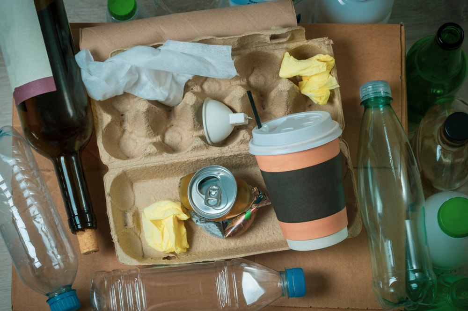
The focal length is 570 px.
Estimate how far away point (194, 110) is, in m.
0.627
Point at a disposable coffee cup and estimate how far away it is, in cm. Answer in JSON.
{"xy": [303, 177], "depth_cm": 55.1}
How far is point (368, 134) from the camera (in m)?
0.622
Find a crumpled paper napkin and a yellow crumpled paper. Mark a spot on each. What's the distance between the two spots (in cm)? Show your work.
Crumpled paper napkin: at (155, 69), depth ~ 62.3 cm
Yellow crumpled paper: at (311, 75), depth ~ 62.1 cm
Gap across the image ~ 17.1 cm
Depth gap = 62.3 - 62.1 = 0.2 cm
Straight-line distance = sqrt(gap across the image**2 + depth gap**2) = sqrt(17.1**2 + 0.2**2) = 17.1 cm
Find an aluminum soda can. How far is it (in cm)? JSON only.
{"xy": [215, 193], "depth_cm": 59.7}
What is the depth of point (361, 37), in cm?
66.7
